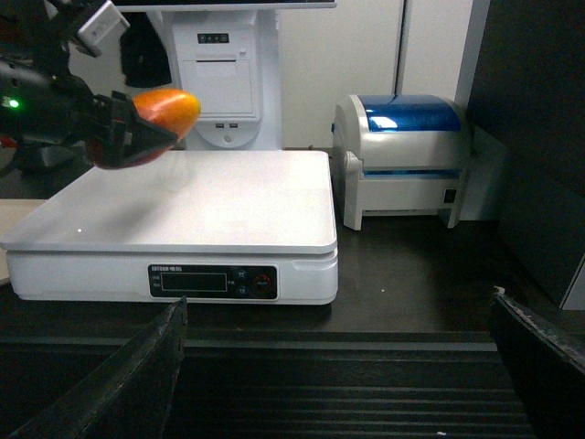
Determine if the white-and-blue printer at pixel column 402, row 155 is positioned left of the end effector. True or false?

false

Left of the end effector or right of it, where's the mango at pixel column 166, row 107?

left

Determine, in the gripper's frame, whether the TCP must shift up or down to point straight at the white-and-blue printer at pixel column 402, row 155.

down

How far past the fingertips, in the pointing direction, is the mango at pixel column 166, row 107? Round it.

29 centimetres

